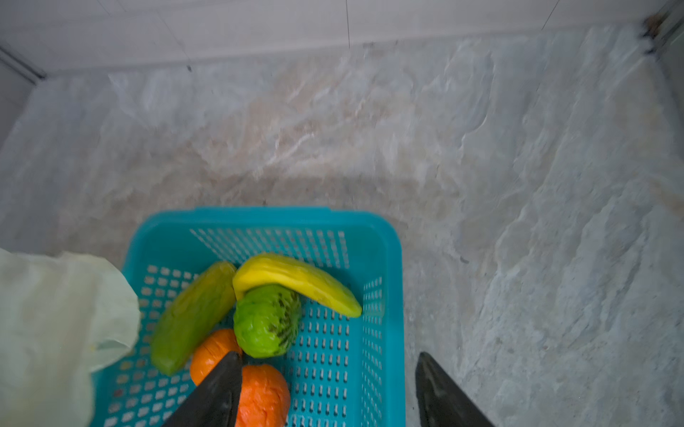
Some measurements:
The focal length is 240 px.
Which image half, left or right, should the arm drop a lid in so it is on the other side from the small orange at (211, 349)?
right
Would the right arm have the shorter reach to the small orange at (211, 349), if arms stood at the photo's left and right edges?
no
